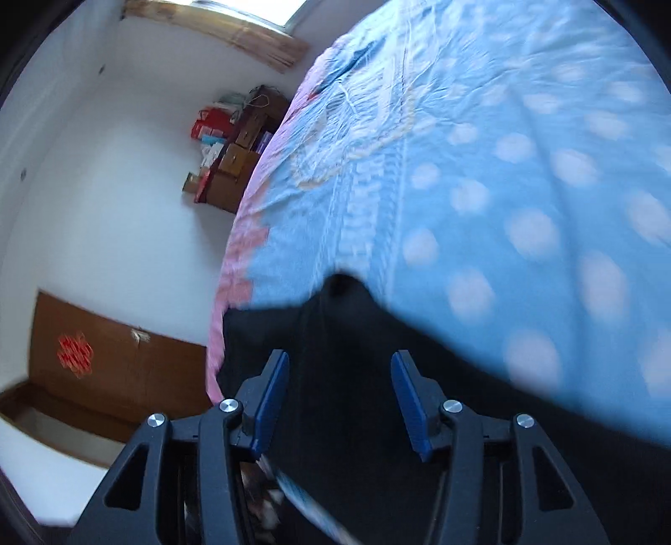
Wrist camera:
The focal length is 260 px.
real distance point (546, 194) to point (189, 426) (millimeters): 215
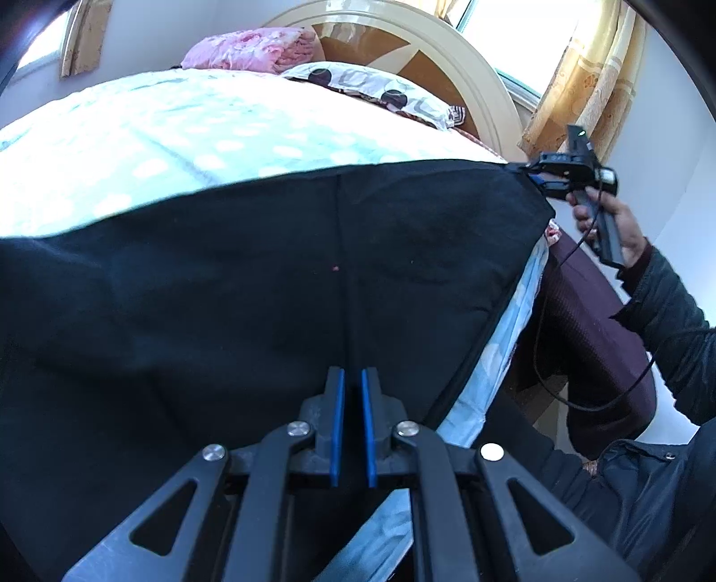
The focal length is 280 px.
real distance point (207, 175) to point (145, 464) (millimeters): 198
